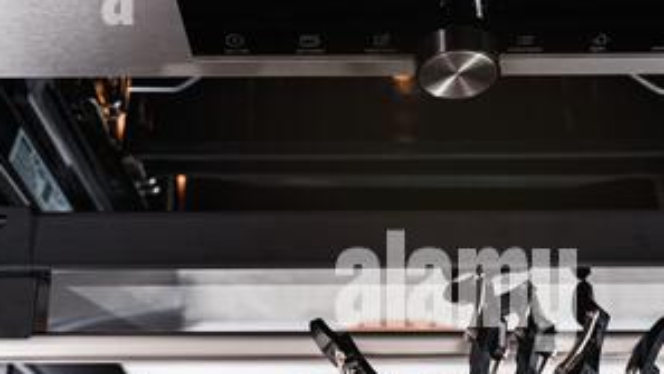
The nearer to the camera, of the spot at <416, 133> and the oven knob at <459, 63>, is the oven knob at <459, 63>.
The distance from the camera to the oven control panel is 78.5 cm.
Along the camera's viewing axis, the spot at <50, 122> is 94.8 cm out.
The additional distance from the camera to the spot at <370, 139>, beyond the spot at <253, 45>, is 20.8 cm.
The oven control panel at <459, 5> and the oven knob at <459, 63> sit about 3.2 cm from each other.
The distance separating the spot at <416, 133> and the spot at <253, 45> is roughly 24.8 cm.
